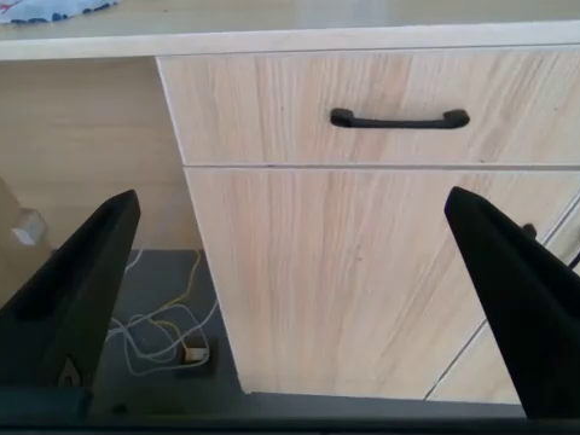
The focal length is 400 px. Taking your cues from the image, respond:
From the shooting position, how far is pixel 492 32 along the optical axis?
327 mm

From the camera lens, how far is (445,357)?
79.1cm

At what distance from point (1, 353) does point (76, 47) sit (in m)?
0.34

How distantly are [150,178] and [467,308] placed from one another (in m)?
0.85

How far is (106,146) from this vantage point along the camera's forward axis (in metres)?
1.02

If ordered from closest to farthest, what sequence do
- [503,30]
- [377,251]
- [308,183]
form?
[503,30], [308,183], [377,251]

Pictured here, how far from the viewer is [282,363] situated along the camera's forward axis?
32.82 inches

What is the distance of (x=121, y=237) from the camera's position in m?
0.10

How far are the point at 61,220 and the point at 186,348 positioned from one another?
1.926 ft

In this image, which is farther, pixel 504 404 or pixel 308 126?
pixel 504 404

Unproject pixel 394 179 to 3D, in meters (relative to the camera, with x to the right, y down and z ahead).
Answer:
(0.112, -0.041, 0.441)

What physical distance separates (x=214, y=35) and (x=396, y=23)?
0.487 feet

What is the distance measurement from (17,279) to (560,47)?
4.569 feet

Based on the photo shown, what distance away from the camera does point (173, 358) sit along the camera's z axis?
3.640ft

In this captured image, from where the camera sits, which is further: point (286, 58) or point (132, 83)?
point (132, 83)

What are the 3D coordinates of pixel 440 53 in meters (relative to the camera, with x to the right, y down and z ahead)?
(0.124, -0.136, 0.339)

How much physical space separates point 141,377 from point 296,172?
3.008 ft

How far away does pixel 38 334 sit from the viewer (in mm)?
68

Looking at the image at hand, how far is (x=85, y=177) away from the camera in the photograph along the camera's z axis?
110.3cm

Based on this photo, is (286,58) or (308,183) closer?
(286,58)

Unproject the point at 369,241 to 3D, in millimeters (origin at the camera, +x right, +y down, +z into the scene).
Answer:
(101, 31, 522)

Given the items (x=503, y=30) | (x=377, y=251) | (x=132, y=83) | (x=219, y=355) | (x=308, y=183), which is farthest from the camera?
(x=219, y=355)

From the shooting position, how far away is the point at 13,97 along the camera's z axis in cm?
92.0
